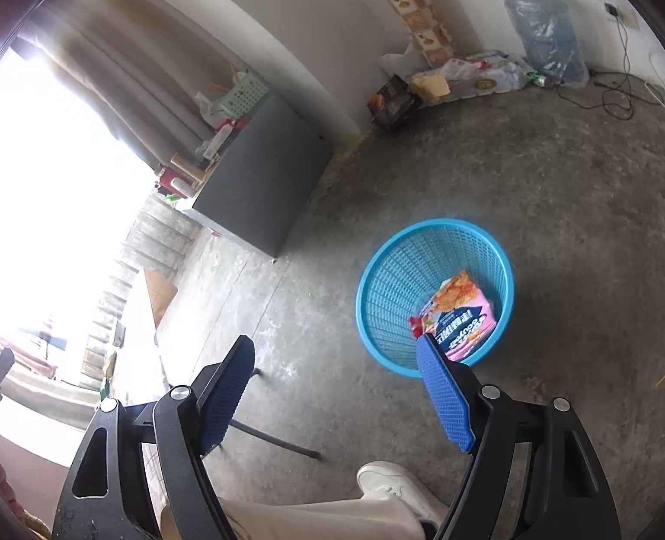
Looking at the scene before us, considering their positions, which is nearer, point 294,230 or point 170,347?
point 294,230

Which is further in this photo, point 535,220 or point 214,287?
point 214,287

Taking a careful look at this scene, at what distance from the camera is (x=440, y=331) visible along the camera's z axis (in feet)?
1.32

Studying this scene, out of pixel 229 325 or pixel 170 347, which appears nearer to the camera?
pixel 229 325

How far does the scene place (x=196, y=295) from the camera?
141.2 centimetres

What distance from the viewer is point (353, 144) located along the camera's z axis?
104.6 cm

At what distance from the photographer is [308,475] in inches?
21.12

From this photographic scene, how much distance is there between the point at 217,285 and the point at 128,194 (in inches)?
47.92

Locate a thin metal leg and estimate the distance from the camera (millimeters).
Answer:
(288, 445), 535 millimeters

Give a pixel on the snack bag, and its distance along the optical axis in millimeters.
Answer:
(459,308), 393 millimeters

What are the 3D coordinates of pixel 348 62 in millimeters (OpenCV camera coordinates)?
(61, -869, 866)

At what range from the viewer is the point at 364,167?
3.035ft

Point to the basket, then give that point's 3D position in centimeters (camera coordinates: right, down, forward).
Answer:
(373, 265), at (6.8, -0.8, 44.2)

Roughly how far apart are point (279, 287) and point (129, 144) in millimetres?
870

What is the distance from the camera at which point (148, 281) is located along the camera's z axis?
1.863 ft

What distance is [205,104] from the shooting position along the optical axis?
84.4 centimetres

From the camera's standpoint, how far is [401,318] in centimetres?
49.8

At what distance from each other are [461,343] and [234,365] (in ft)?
1.06

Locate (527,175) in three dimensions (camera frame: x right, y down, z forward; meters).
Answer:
(0.496, -0.244, 0.514)

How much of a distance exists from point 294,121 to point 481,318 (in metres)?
0.96
